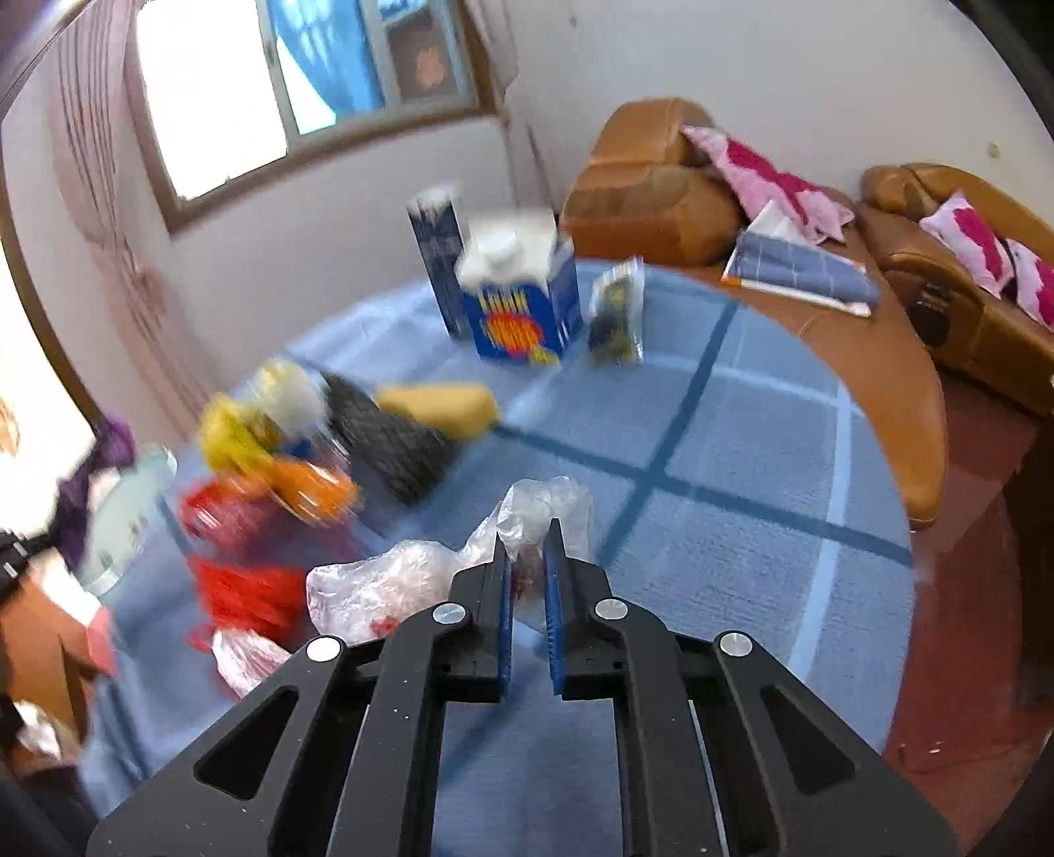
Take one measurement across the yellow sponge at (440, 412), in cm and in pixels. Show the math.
Actual size ≈ 7.0 cm
Endpoints: (391, 412), (500, 412)
Size in pixels = 500 - 391 = 109 px
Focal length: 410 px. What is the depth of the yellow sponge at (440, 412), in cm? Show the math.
Distance from the camera = focal length × actual size / size in pixels = 410 × 7.0 / 109 = 26.3 cm
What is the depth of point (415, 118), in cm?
144.7
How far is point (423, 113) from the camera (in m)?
1.508
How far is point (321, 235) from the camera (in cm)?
130.4
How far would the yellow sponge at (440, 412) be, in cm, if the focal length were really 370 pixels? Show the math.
Distance from the camera = focal length × actual size / size in pixels = 370 × 7.0 / 109 = 23.8 cm
